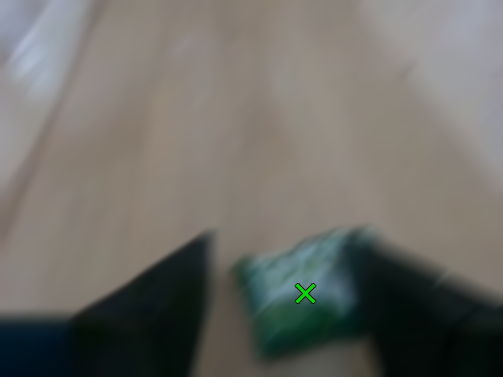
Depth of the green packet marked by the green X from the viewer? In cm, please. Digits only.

9.8

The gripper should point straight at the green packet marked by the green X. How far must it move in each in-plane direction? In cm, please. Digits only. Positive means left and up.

-0.7, -0.6

